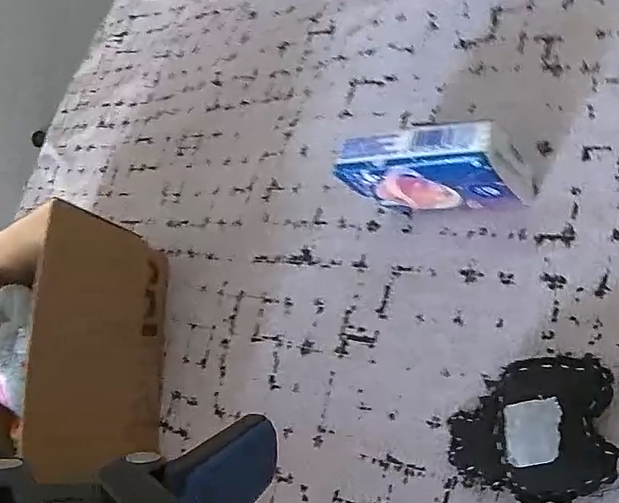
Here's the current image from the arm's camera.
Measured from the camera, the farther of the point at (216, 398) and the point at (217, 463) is the point at (216, 398).
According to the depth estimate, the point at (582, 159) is 25.3 centimetres from the camera.
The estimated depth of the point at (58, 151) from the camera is 57.2 centimetres.
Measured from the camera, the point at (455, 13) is 33.0 centimetres away.
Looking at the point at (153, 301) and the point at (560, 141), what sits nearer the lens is the point at (560, 141).
